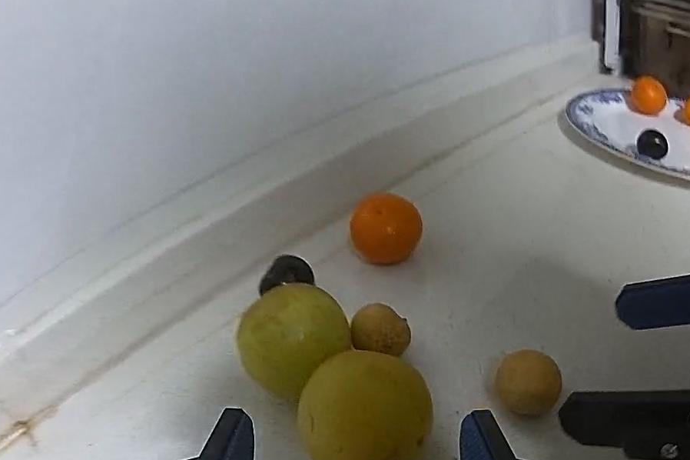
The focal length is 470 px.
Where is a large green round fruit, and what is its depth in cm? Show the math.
Location: (295, 327)
Edges: (250, 376), (331, 296)
Apparent size = √((331 - 250)² + (376 - 296)²) = 114 px
Actual size ≈ 4.5 cm
Distance from the camera = focal length × actual size / apparent size = 470 × 4.5 / 114 = 18.6 cm
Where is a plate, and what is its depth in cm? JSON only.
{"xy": [598, 115], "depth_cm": 38.3}
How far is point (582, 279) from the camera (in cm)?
23.3
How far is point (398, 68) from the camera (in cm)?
30.9
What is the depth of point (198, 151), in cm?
23.9
